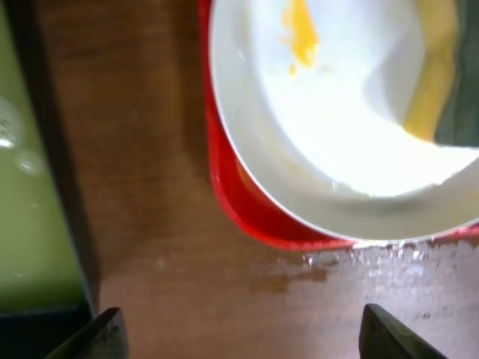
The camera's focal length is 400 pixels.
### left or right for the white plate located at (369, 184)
Right

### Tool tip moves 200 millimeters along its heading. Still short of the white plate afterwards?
No

